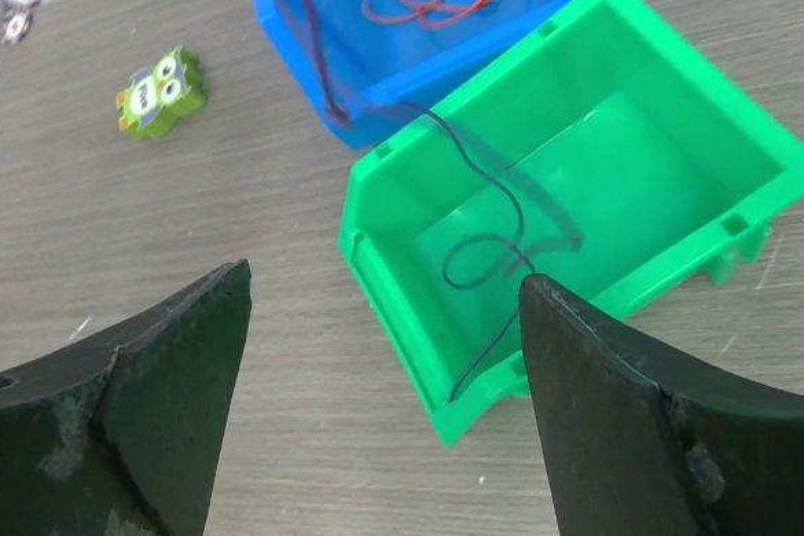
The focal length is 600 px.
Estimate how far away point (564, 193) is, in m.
0.311
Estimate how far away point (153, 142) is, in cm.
45.9
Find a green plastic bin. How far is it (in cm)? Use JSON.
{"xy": [606, 114], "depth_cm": 31.2}
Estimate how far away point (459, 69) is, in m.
0.299
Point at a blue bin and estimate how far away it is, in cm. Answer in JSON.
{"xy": [440, 59], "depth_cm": 30.2}
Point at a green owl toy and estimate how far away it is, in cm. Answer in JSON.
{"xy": [161, 96], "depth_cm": 44.1}
